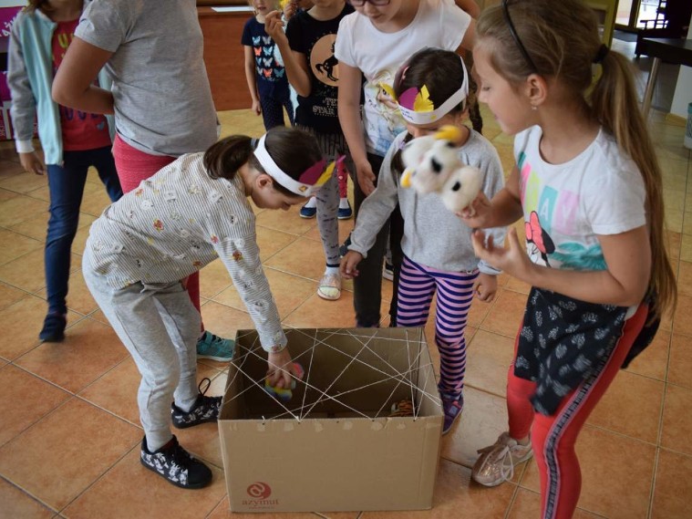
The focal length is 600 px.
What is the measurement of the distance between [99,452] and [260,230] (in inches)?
54.5

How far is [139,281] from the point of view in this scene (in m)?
1.36

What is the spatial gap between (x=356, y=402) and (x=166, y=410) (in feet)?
1.68

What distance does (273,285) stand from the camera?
7.86 ft

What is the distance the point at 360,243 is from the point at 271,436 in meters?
0.55

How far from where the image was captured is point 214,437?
1.68 m

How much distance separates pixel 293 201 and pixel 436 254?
414mm

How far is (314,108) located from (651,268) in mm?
1332

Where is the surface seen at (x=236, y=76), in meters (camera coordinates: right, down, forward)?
(-0.82, -1.37, 4.49)

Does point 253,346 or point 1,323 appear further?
point 1,323

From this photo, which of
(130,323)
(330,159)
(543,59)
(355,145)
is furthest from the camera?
(330,159)

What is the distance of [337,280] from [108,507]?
3.76 ft

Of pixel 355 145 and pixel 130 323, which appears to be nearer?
pixel 130 323

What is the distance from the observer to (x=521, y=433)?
58.8 inches

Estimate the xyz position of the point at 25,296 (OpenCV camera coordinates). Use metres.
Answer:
(-1.21, 0.14, 2.29)

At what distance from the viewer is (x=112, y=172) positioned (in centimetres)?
195

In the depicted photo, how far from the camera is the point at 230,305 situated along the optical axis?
7.45ft

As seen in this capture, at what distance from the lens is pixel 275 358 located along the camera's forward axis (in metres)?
1.38

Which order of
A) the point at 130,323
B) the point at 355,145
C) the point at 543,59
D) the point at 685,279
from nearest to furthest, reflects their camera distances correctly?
the point at 543,59, the point at 130,323, the point at 355,145, the point at 685,279

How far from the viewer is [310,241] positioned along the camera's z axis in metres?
2.74

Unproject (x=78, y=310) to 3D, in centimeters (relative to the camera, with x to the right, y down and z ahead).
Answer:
(-98, 19, 223)

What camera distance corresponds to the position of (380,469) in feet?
4.44
